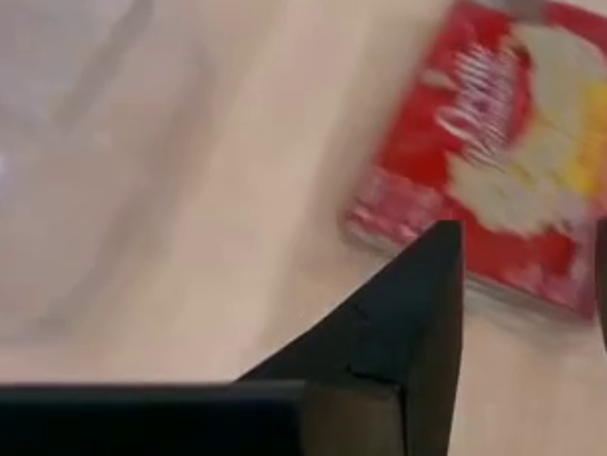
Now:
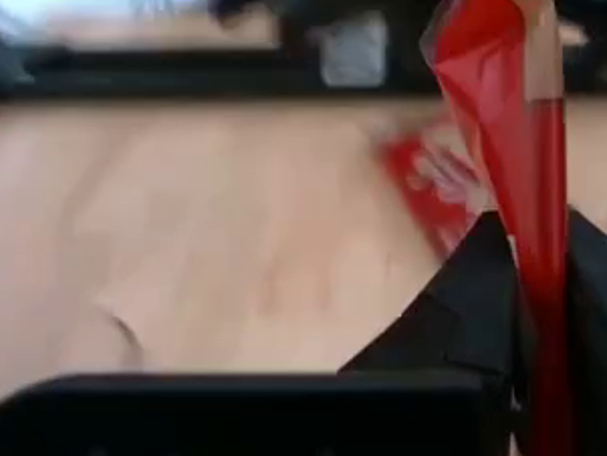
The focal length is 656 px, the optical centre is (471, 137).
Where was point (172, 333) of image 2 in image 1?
out of view
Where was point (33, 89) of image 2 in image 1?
out of view
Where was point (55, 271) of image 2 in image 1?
out of view
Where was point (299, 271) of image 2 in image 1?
out of view
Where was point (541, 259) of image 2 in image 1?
on the gripper
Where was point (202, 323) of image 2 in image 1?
out of view
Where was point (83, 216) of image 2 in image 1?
out of view
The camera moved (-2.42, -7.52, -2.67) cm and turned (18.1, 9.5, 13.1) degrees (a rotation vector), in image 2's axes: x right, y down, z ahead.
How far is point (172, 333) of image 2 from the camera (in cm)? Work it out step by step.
Match in image 1: out of view, so can't triangulate
Depth by eye: about 36.6 cm
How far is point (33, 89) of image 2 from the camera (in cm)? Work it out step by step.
Match in image 1: out of view, so can't triangulate
Depth by eye: about 53.5 cm
